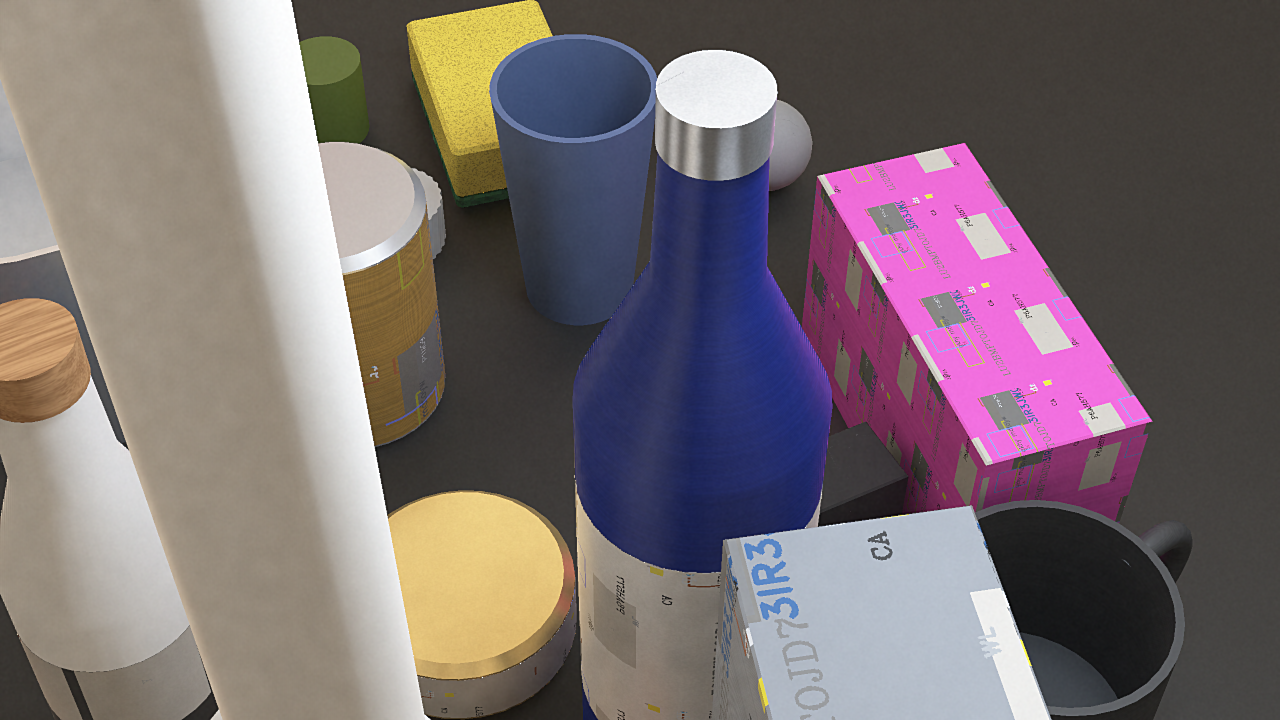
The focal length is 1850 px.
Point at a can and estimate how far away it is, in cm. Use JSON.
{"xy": [482, 600], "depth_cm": 67.4}
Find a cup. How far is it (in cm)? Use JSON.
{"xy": [575, 178], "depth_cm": 73.9}
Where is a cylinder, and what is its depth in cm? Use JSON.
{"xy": [335, 89], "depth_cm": 86.3}
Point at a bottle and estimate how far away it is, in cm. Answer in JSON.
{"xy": [84, 540], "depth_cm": 52.9}
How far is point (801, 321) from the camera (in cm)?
81.7
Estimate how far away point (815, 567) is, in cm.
48.1
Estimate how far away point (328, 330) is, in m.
0.346
